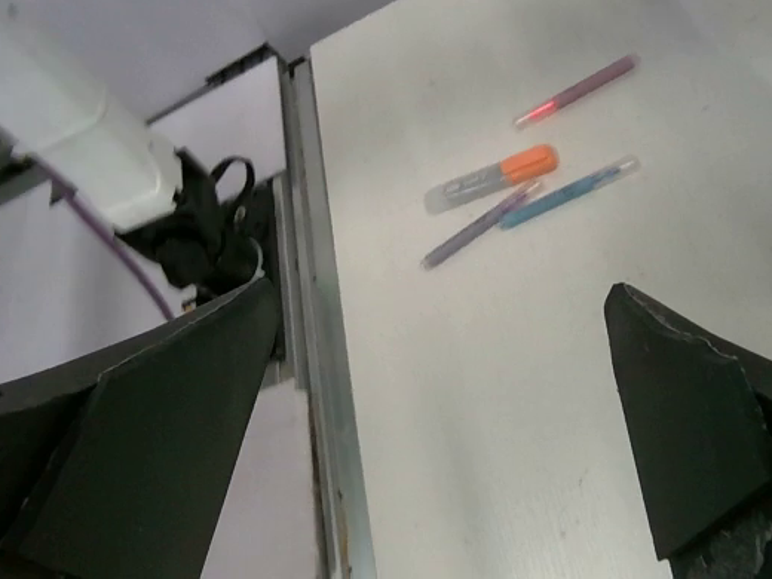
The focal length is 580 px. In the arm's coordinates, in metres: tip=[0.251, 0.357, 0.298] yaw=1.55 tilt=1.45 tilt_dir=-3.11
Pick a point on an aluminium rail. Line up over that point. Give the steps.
Aluminium rail: at (309, 313)
Spot straight below the gripper: (604, 471)
Error right in the picture: about -0.249 m
Error up in the picture: about 0.146 m
Picture right, in the arm's axes = (cos(yaw), sin(yaw)) = (cos(1.55), sin(1.55)) = (0.021, 1.000)
Picture up, in the arm's axes = (-sin(yaw), cos(yaw)) = (-1.000, 0.021)
Move = error right * picture right + error up * picture up = -0.249 * (0.021, 1.000) + 0.146 * (-1.000, 0.021) = (-0.151, -0.246) m
Goal = tip + move = (0.251, 0.357) + (-0.151, -0.246) = (0.100, 0.111) m
Length of the move = sqrt((-0.151)^2 + (-0.246)^2) = 0.289 m
Lined up before moving (within 0.02 m)? 0.289 >= 0.02, so no
